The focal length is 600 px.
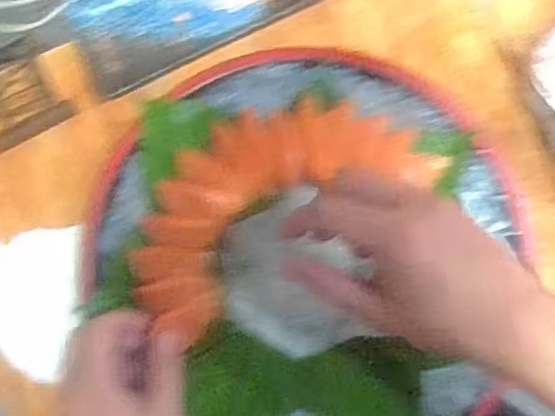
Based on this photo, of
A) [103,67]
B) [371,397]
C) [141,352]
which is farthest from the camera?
[103,67]

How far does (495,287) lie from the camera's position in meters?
0.305

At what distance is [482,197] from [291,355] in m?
0.171

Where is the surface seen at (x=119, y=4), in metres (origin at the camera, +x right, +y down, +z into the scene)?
(-0.134, -0.169, 0.504)

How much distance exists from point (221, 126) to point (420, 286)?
0.630 feet

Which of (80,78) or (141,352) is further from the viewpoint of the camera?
(80,78)

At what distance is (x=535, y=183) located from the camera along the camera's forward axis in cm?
49.9

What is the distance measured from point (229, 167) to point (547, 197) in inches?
10.01

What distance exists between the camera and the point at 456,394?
1.389ft

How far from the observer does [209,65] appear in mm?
474

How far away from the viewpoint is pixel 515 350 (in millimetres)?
303

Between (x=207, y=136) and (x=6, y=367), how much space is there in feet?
0.859

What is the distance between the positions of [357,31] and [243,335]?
10.09 inches

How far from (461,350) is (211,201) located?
192 mm

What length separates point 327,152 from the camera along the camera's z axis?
0.414 metres

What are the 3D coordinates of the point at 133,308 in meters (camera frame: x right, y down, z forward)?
(-0.101, 0.071, 0.406)

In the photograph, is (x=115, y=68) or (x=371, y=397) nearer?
(x=371, y=397)

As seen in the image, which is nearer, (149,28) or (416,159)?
(416,159)

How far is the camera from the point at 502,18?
496 mm

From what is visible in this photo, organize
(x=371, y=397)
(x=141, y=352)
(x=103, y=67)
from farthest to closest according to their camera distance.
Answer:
1. (x=103, y=67)
2. (x=371, y=397)
3. (x=141, y=352)

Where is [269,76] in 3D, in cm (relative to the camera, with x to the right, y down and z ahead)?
(-0.8, -9.5, 45.1)

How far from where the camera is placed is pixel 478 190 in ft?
1.431

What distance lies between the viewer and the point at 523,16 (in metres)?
0.492
